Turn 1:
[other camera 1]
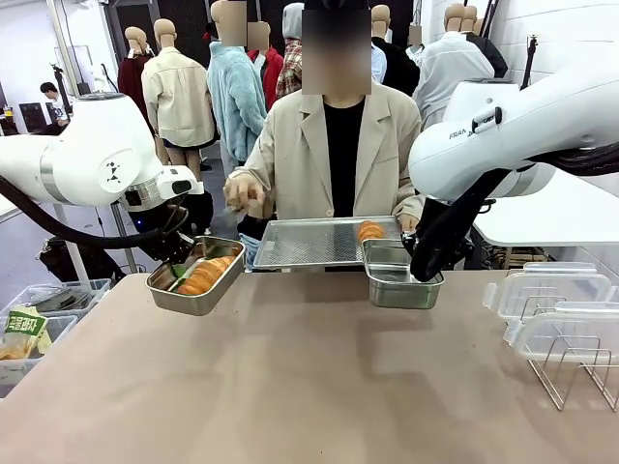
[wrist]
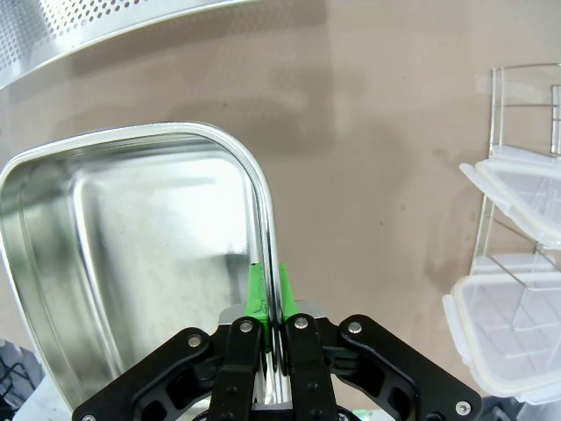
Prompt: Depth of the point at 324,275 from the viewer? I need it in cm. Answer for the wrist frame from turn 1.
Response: 31.3

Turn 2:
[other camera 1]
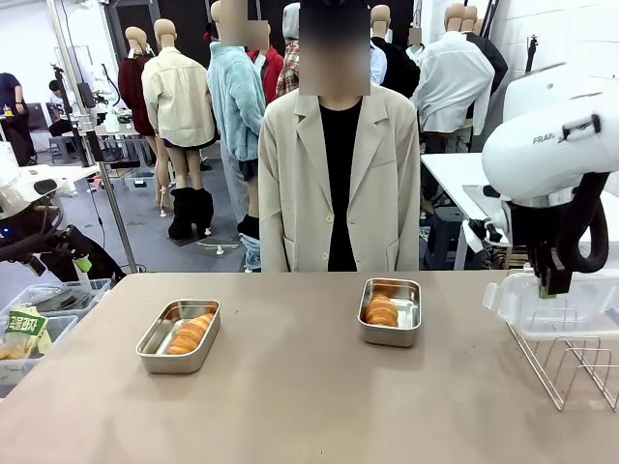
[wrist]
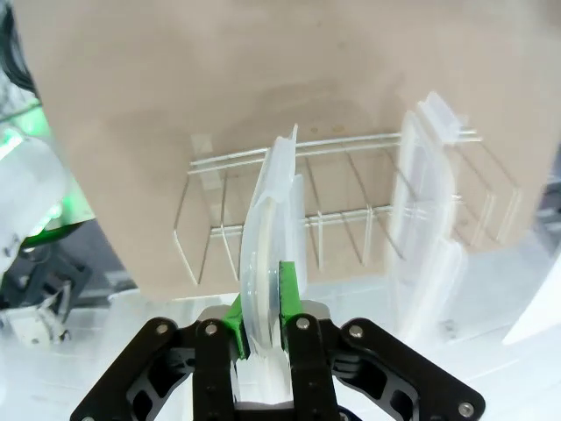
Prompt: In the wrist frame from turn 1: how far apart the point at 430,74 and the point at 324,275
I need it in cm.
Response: 22.3

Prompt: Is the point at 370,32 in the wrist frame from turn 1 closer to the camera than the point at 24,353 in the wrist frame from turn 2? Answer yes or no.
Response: Yes.

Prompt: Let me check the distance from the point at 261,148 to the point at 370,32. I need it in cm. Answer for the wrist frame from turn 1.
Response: 15.2

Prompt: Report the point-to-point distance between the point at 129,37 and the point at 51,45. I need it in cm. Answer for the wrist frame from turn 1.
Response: 14.0

